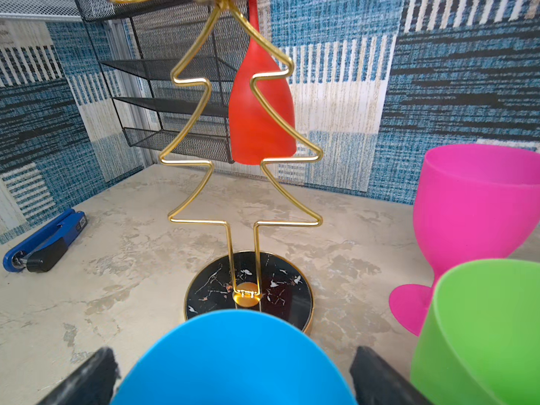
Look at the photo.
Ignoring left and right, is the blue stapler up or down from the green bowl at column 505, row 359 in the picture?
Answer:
up
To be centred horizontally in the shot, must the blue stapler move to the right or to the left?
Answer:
right
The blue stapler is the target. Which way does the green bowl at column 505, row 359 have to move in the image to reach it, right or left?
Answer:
left
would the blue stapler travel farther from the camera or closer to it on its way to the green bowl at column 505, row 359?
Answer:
closer
